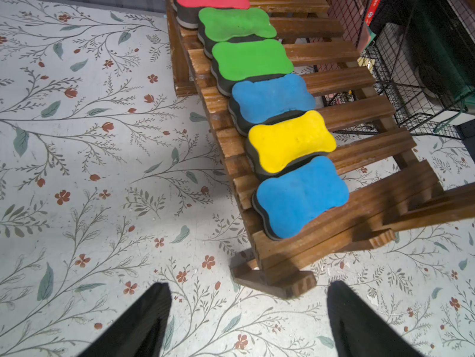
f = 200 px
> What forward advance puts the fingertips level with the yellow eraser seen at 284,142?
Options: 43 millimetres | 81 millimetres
81 millimetres
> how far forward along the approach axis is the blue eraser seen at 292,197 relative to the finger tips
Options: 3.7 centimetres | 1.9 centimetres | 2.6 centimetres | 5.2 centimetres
5.2 centimetres
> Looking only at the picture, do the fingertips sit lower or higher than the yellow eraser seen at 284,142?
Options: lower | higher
lower
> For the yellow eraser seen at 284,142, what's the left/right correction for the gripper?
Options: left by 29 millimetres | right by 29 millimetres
right by 29 millimetres
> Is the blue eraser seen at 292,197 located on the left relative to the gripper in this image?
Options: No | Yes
No
